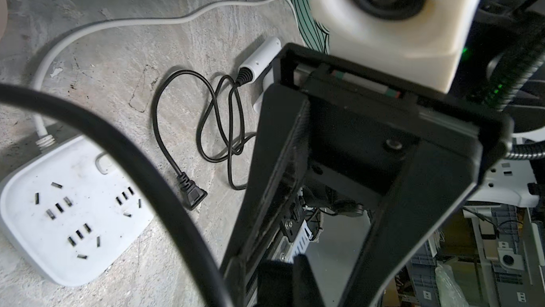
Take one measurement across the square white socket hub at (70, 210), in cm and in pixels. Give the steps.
True span: about 9.7 cm
Edge pixels: (28, 162), (114, 260)
Apparent span = sqrt((114 - 28)^2 + (260 - 162)^2) = 130 px
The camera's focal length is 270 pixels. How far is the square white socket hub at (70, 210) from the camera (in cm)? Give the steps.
Distance = focal length * true span / apparent span = 270 * 9.7 / 130 = 20.1 cm
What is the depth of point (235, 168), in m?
0.401
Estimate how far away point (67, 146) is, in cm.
21.3
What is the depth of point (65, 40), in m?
0.244
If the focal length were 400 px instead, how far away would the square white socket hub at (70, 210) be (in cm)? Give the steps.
Distance = focal length * true span / apparent span = 400 * 9.7 / 130 = 29.8 cm
